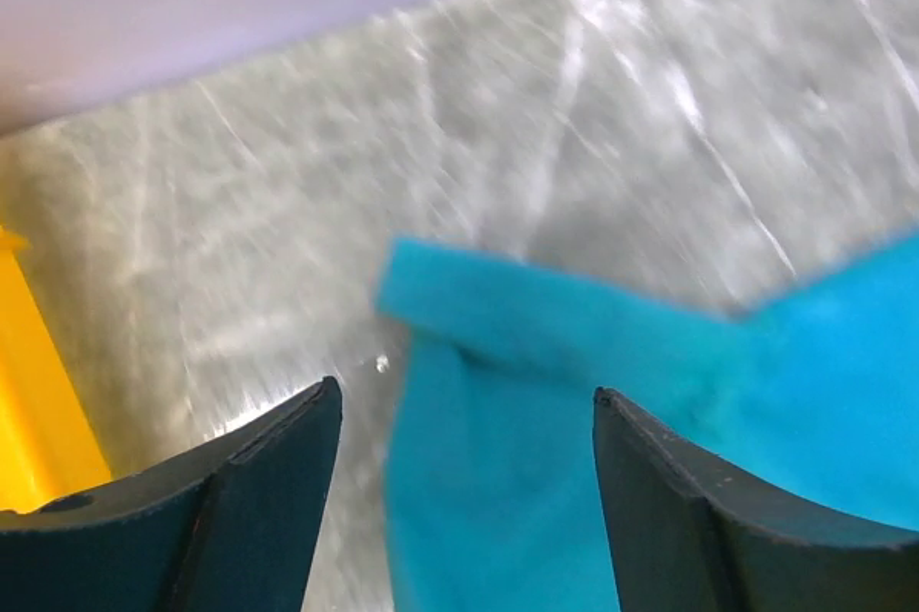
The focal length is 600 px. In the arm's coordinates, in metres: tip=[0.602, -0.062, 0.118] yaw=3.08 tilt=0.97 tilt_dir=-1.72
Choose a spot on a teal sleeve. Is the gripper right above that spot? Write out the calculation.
Teal sleeve: pixel (861, 370)
Going straight down, the gripper lands at: (446, 390)
Gap right in the image ≈ 0.182 m
Gap up in the image ≈ 0.011 m
Image right, in the arm's axes = (cos(yaw), sin(yaw)) = (cos(3.08), sin(3.08)) = (-0.998, 0.062)
Image up, in the arm's axes = (-sin(yaw), cos(yaw)) = (-0.062, -0.998)
Move = gap right × image right + gap up × image up = 0.182 × (-0.998, 0.062) + 0.011 × (-0.062, -0.998) = (-0.182, 0.000) m
Target = tip + move = (0.602, -0.062) + (-0.182, 0.000) = (0.420, -0.062) m
Distance to move = √((-0.182)² + 0.000²) = 0.182 m
Lined up (within 0.02 m)? 0.182 ≥ 0.02, so no
